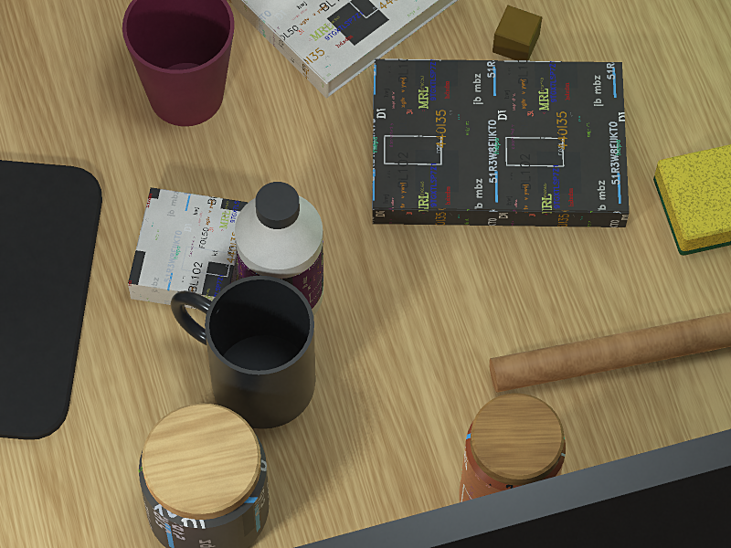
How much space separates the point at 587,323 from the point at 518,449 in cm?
20.0

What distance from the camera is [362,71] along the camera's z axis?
5.799 feet

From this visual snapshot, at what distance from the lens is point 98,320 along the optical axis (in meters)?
1.671

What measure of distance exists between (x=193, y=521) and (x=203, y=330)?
0.171 metres

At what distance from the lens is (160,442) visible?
1.528 metres

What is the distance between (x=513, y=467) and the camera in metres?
1.496

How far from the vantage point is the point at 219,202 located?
5.527 ft

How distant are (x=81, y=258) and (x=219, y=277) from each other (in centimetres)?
10.7

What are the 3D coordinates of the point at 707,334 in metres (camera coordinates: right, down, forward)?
(0.246, 0.044, 1.645)

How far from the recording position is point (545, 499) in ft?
4.033

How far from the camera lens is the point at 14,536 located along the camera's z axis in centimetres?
159.7

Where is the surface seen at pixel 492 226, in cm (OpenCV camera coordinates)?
(9.5, -3.6, 170.9)

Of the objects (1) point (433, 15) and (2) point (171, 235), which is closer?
(2) point (171, 235)

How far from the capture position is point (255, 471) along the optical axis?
1519 millimetres

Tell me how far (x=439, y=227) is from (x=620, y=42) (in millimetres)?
217

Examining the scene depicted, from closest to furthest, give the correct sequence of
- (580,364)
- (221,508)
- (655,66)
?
(221,508), (580,364), (655,66)

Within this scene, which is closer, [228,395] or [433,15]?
[228,395]

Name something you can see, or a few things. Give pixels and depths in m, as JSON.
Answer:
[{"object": "jar", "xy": [511, 446], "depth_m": 1.502}, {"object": "bottle", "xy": [281, 240], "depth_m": 1.570}]
